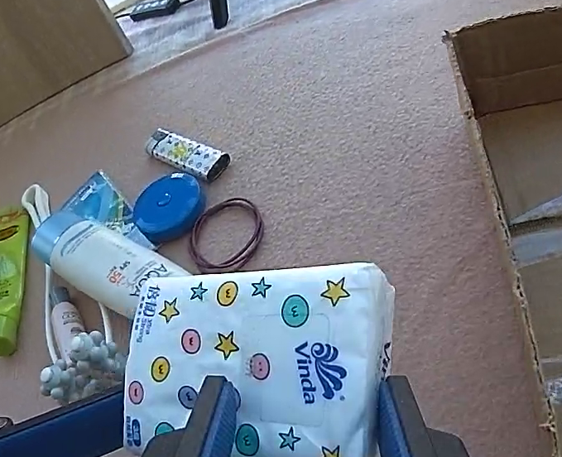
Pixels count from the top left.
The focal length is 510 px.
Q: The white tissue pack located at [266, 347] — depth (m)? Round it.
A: approx. 0.12 m
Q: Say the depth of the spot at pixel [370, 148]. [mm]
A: approx. 303 mm
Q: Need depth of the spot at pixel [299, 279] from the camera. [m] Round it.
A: approx. 0.13 m
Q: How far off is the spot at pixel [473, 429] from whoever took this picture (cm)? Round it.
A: approx. 20 cm
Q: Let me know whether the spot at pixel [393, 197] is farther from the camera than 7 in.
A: yes
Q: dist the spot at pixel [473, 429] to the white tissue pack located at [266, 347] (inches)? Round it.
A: approx. 5 in
